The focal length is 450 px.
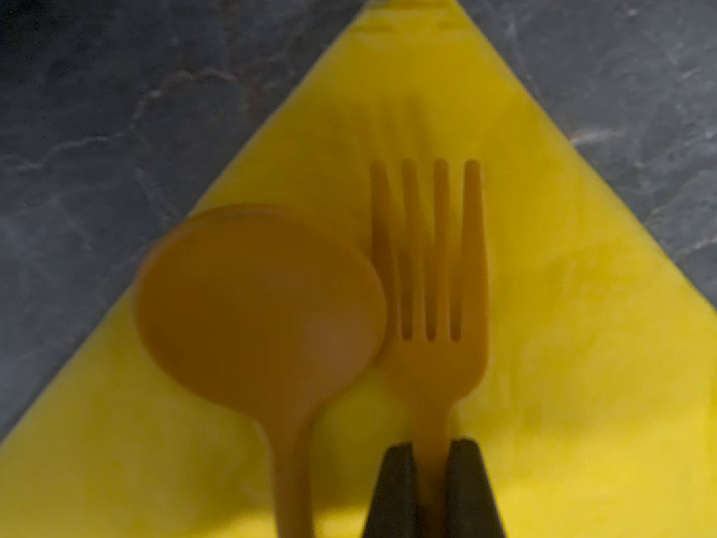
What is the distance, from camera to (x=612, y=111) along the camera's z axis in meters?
0.082

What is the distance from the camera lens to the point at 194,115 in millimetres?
84

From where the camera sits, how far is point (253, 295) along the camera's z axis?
81mm

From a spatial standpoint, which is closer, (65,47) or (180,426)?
(65,47)

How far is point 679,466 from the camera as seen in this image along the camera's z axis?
104 millimetres

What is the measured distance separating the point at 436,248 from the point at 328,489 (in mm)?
56

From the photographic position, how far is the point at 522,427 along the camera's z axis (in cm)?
10.1

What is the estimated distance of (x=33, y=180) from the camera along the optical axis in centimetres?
8.9

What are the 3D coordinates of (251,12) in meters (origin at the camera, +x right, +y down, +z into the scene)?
(-0.018, -0.042, 0.079)

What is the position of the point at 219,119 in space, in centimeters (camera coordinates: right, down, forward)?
(-2.5, -2.6, 8.5)

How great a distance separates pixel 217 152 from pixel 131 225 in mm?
21

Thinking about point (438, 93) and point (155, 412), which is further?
point (155, 412)

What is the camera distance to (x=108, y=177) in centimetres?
8.8

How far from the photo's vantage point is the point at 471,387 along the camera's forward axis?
0.296ft

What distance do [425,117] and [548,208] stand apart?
0.098ft

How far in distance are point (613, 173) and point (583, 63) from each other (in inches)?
0.86

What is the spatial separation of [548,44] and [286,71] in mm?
49

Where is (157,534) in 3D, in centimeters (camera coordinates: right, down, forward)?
(-4.1, 5.1, 10.9)

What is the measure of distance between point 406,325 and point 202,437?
0.047 m

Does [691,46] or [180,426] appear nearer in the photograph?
[691,46]

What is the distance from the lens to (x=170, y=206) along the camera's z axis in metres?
0.090
